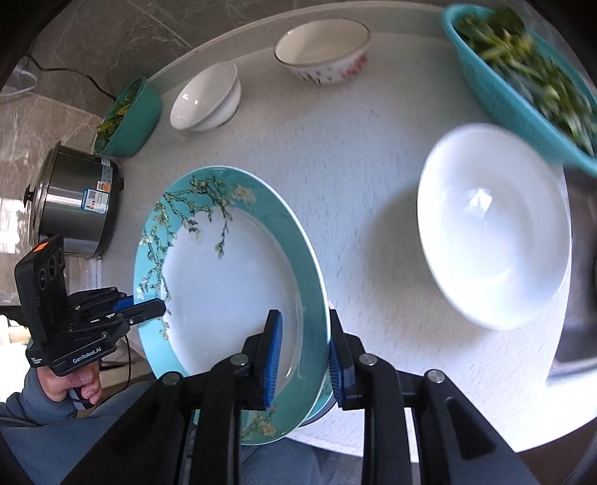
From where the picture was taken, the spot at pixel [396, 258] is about 18.9 cm away.
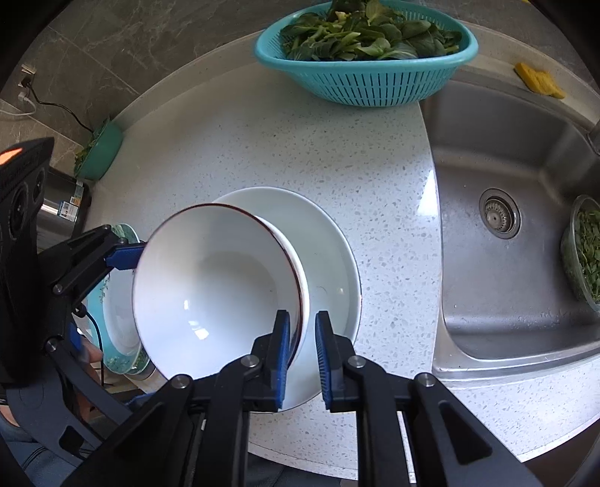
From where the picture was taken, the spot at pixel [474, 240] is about 33.4 cm away.
